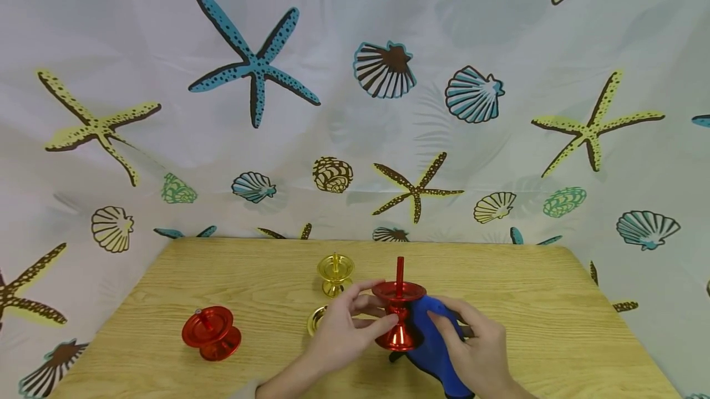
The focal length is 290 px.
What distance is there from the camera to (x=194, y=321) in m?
0.465

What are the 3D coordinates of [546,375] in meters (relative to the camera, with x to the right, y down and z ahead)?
(0.290, 0.335, 0.501)

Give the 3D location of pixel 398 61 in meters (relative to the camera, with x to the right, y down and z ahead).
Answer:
(0.035, -0.222, 0.434)

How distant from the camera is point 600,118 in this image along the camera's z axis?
1.671 ft

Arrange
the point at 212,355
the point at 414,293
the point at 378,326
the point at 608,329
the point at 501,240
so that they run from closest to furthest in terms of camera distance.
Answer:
the point at 378,326 → the point at 414,293 → the point at 212,355 → the point at 608,329 → the point at 501,240

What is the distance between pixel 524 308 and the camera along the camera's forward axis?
0.600 metres

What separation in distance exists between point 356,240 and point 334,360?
16.63 inches

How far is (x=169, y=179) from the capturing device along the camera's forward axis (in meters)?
0.605

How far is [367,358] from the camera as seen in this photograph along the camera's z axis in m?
0.511

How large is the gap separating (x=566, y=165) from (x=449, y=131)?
26.2cm

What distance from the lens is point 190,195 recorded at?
2.157 ft

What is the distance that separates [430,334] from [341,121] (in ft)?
1.266

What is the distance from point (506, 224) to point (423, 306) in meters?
0.430

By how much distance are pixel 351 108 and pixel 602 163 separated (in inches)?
19.87

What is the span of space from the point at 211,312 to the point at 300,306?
6.30 inches

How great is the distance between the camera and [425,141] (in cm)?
53.6

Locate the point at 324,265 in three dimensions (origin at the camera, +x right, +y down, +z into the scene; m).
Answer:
(-0.100, 0.147, 0.576)

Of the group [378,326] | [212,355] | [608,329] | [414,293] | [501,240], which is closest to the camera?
[378,326]

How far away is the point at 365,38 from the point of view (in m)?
0.415

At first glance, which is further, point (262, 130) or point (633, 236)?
point (633, 236)

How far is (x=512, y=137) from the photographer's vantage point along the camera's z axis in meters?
0.538

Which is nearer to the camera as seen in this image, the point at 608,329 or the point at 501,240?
the point at 608,329

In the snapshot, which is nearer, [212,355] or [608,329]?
[212,355]
